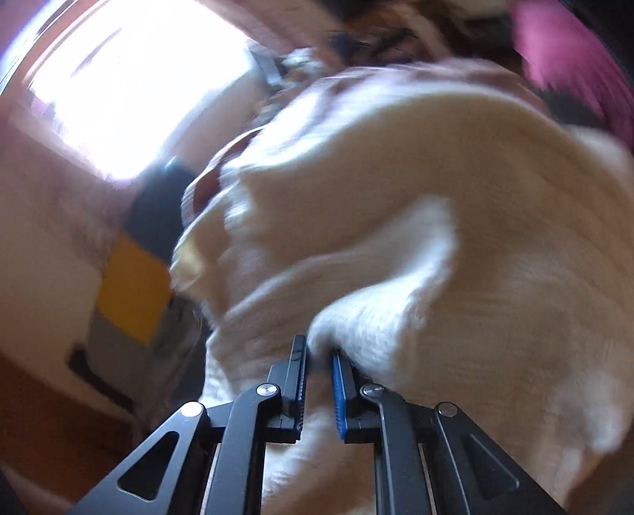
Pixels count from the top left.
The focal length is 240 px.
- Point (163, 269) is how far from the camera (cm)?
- Depth: 87.3 centimetres.
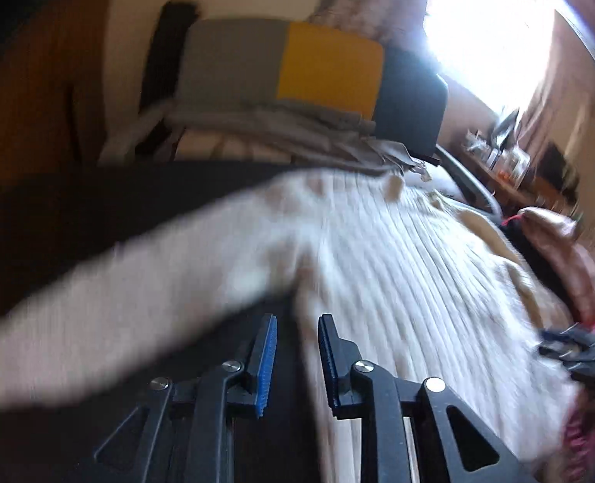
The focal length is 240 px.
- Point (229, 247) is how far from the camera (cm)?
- Depth: 21.8 centimetres.
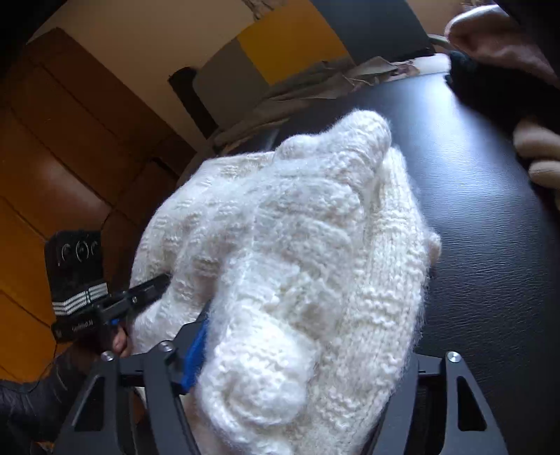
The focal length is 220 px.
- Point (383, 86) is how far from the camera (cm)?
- Depth: 28.4 centimetres.
